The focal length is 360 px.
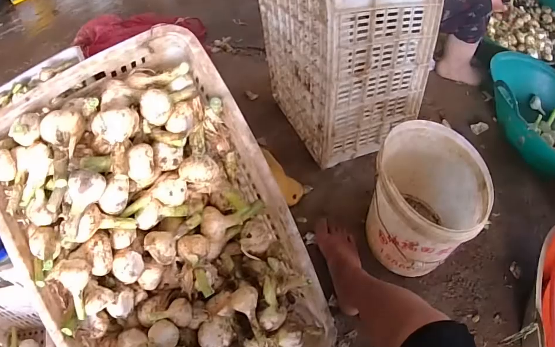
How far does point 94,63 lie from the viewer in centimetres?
43.1

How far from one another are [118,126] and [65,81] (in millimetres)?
113

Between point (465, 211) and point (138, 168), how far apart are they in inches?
28.68

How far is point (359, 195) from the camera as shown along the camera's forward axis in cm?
96.0

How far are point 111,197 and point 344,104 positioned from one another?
0.581 meters

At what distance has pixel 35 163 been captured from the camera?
394mm

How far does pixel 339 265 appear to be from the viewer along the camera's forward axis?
74.8 centimetres

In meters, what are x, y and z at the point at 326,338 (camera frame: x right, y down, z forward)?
(0.081, 0.232, 0.486)

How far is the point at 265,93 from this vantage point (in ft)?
4.036

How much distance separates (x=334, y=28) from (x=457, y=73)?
0.890 metres

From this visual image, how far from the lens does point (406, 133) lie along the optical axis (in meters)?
0.778

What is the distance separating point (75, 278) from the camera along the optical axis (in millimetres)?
374

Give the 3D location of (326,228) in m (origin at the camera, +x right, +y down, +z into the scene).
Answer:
(0.120, 0.126, 0.851)

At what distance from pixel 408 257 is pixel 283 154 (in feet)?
1.557

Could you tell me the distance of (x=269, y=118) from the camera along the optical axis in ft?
3.774

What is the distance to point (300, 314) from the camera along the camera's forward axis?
548 mm

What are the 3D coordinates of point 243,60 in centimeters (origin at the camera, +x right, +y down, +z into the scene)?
(-11.4, -46.2, 141.7)
